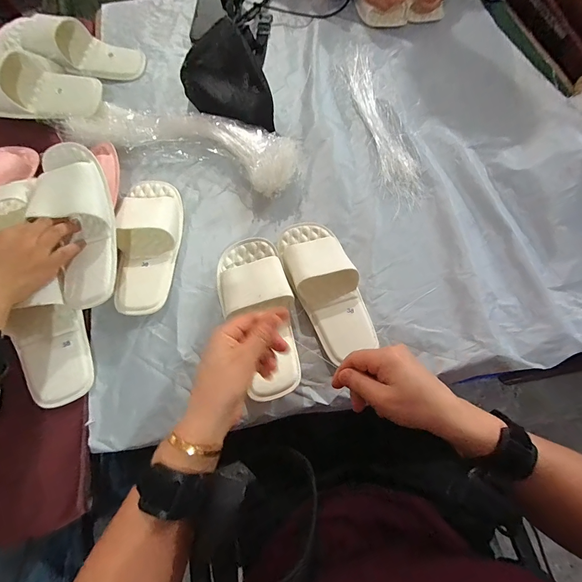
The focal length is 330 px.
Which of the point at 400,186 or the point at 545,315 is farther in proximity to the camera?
the point at 400,186

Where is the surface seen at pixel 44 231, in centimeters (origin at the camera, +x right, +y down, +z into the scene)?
(-30.9, -7.4, 41.7)

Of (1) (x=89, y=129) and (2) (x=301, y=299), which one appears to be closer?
(2) (x=301, y=299)

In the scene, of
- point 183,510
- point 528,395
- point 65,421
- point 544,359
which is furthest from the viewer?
point 528,395

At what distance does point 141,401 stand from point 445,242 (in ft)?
1.653

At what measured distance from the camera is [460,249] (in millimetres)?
516

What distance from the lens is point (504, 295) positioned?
49.7 cm

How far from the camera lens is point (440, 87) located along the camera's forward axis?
671 mm

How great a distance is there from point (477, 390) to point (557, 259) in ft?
2.285

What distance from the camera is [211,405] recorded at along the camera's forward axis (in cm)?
29.3

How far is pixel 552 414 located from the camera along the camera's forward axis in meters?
1.075

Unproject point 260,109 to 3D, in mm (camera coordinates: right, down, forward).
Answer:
(-55, -326, 595)

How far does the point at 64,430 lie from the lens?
42.8cm

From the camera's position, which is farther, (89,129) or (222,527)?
(89,129)

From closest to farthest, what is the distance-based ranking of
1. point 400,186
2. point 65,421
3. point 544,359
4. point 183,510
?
point 183,510
point 65,421
point 544,359
point 400,186

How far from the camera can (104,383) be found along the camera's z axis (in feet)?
1.483

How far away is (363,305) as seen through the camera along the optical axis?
48.6 cm

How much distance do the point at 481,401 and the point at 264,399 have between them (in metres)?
0.956

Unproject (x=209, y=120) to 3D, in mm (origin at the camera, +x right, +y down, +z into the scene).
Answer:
(-139, -288, 563)

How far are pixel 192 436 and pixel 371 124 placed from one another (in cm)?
59.2

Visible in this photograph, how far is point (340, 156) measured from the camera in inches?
23.49

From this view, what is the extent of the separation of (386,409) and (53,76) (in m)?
0.773

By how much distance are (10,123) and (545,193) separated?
93.8cm
